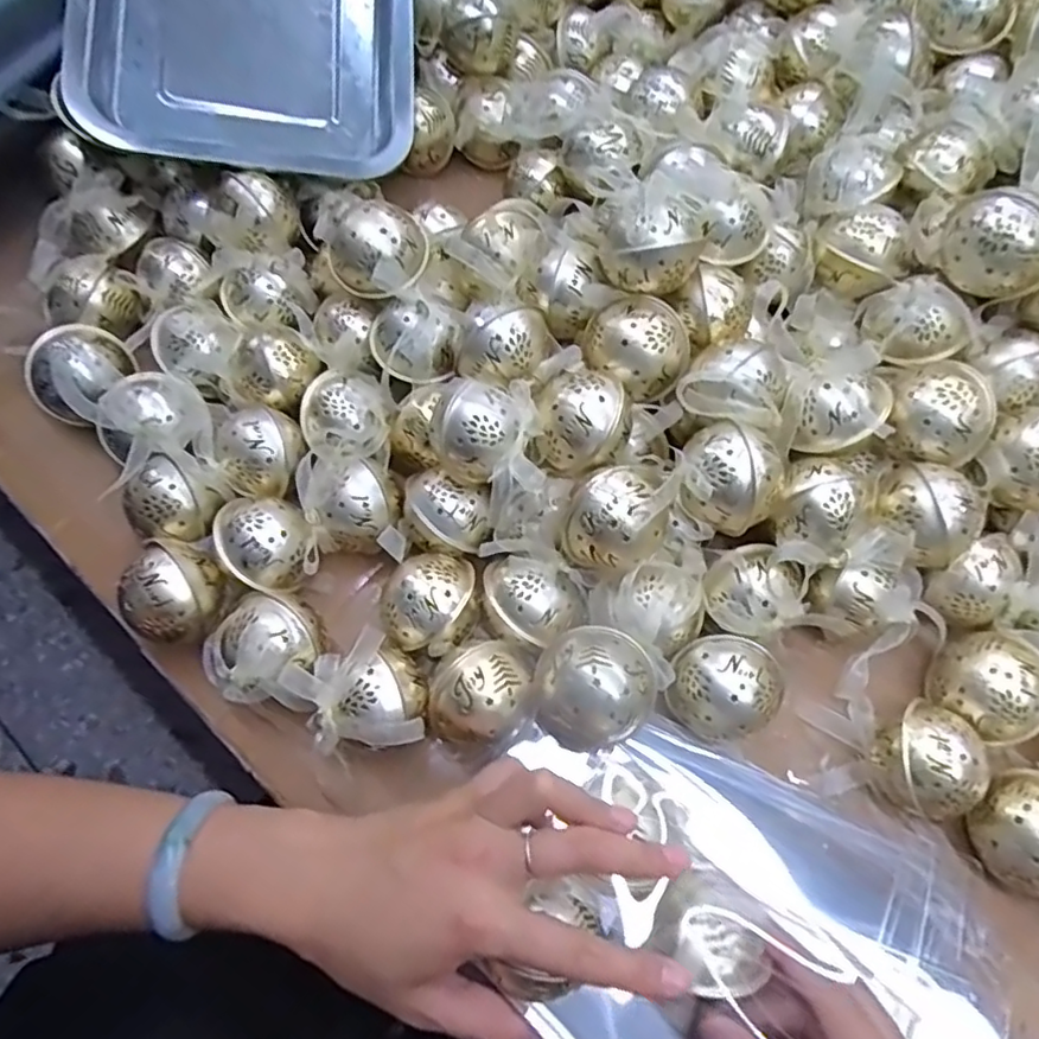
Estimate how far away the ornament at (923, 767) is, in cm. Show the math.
Opposite edges: (882, 731), (966, 814)
Actual size ≈ 6.1 cm
Size in the image = √((966 - 882)² + (814 - 731)²) = 118 px
Focal length ≈ 710 px
Depth = focal length × actual size / size in the image = 710 × 6.1 / 118 = 36.7 cm
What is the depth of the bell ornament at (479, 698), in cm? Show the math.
Opposite edges: (428, 691), (528, 691)
Actual size ≈ 5.3 cm
Size in the image = 528 - 428 = 100 px
Depth = focal length × actual size / size in the image = 710 × 5.3 / 100 = 37.6 cm
